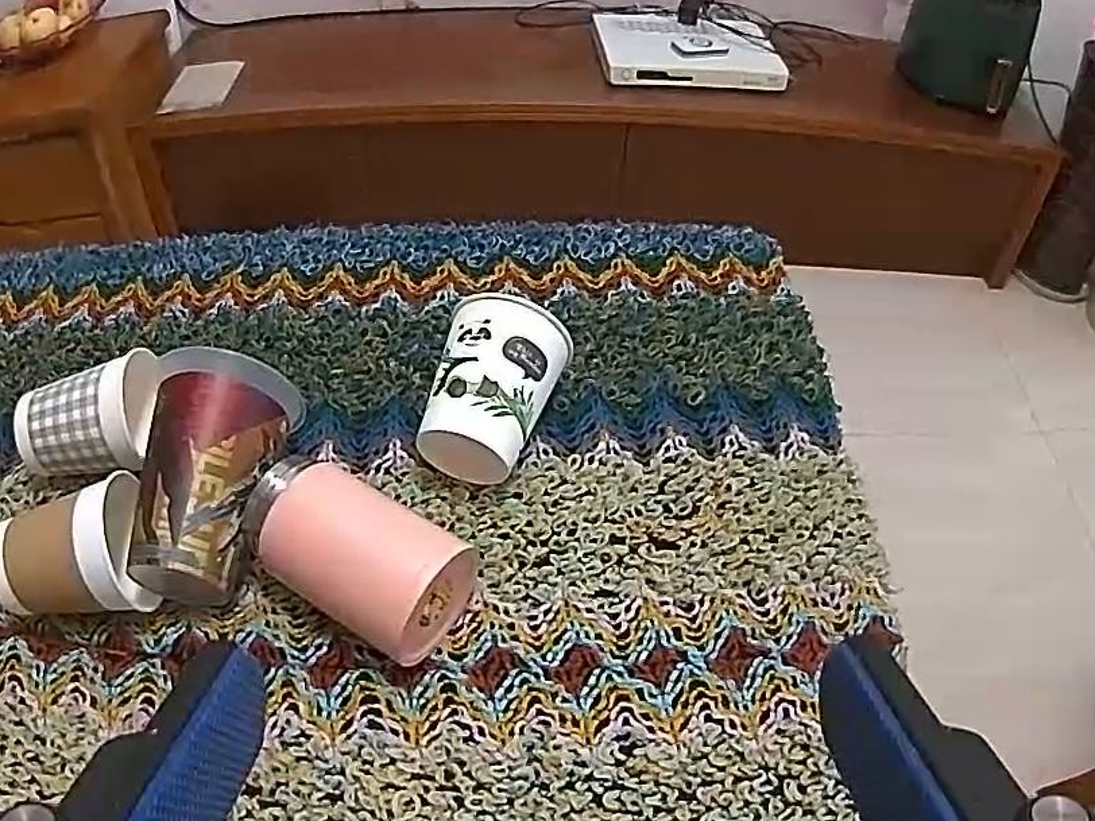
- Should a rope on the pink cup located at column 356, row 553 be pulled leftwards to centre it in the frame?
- no
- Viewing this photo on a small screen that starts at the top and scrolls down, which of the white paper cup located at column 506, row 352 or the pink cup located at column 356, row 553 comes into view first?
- the white paper cup
